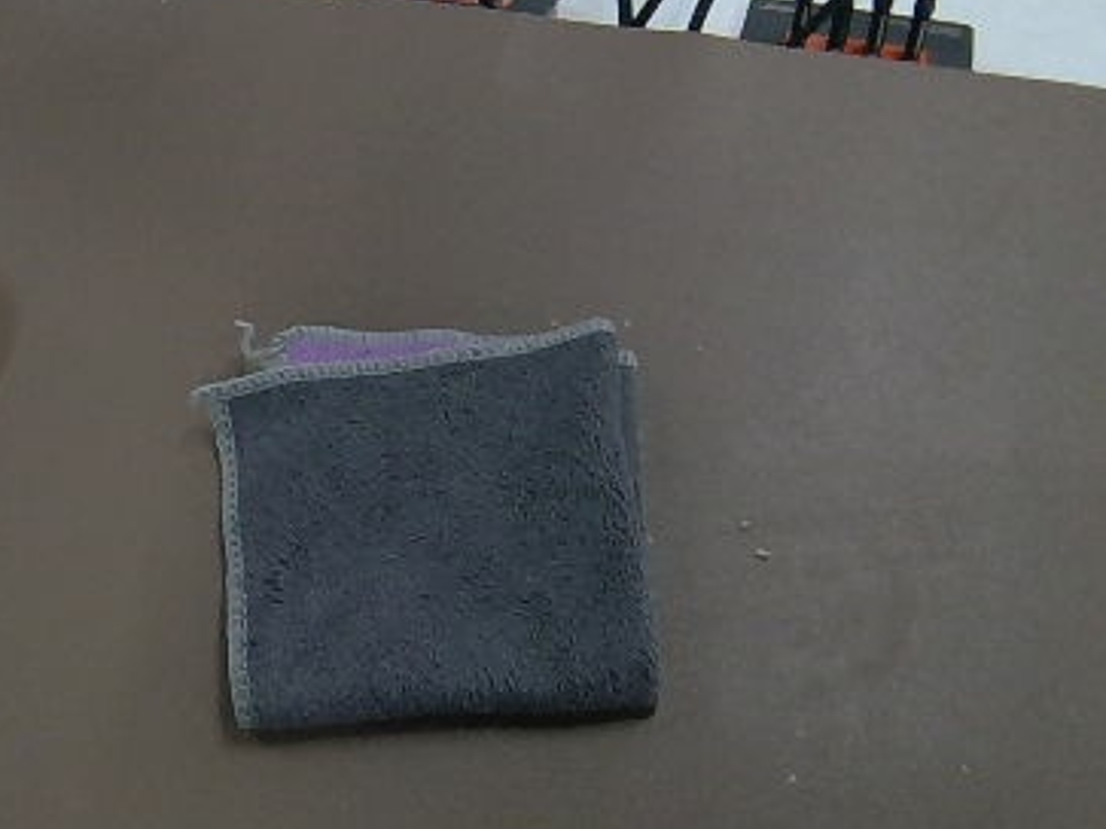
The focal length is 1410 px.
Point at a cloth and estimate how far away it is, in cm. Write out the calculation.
Position in the image: (434, 534)
Edges: (223, 536), (640, 510)
Apparent span = √((640 − 223)² + (536 − 510)²) = 418 px
Actual span ≈ 12.4 cm
Depth = focal length × actual span / apparent span = 1410 × 12.4 / 418 = 41.8 cm
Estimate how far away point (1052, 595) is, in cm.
40.1
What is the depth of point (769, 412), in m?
0.432
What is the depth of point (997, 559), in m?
0.406
